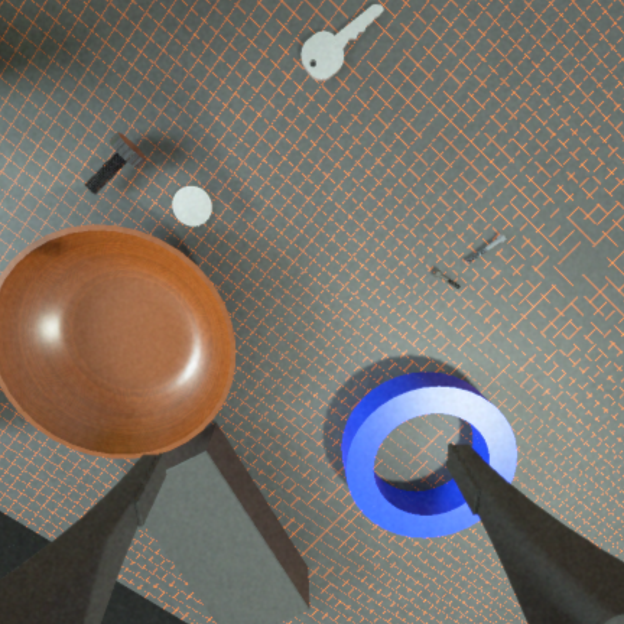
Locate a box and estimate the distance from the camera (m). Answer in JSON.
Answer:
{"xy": [227, 538], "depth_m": 0.253}

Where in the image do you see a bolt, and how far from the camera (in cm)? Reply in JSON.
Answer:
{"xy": [447, 279], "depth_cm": 25.1}

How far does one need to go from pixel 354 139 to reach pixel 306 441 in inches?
7.84

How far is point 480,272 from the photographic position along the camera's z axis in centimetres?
25.5

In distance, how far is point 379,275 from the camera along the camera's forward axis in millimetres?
253

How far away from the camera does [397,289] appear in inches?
10.05

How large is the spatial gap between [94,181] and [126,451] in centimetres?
16.0

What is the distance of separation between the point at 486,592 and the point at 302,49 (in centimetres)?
40.5

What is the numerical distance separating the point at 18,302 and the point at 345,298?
193 mm

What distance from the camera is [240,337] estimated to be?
0.258 m

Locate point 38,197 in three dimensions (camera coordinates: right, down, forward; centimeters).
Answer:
(-16.3, -6.8, 23.1)

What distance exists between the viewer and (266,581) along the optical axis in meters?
0.262

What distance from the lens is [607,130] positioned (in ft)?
0.782

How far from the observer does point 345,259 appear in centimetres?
24.9

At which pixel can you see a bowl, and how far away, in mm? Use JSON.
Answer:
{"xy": [110, 341], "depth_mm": 250}

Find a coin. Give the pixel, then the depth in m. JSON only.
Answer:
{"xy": [192, 205], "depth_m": 0.235}

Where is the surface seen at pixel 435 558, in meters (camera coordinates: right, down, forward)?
(0.095, 0.189, 0.307)

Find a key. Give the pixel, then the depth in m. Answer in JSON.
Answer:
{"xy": [332, 45], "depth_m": 0.217}

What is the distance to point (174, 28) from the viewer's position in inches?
8.44
